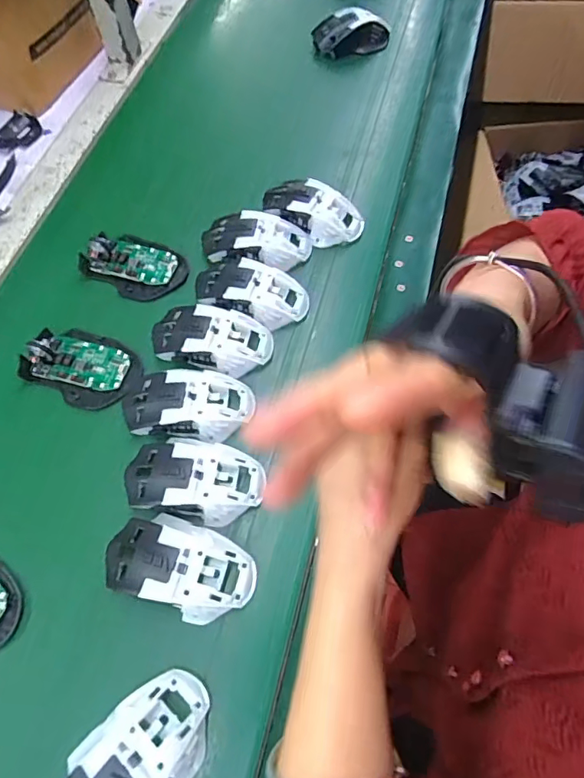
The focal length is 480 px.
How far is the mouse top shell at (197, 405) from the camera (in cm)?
43.8
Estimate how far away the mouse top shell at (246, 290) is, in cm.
49.2
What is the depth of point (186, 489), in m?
0.389
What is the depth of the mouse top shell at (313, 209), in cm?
54.0
